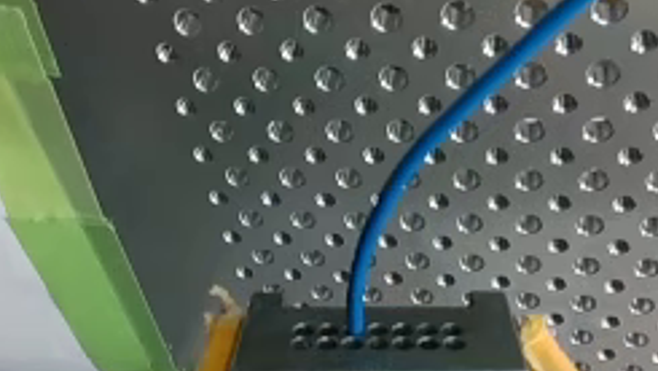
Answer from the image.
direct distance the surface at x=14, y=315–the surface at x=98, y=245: 8 cm
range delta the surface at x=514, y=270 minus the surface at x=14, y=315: -9 cm
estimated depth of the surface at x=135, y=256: 33 cm
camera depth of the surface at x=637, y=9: 22 cm
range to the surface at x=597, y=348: 31 cm
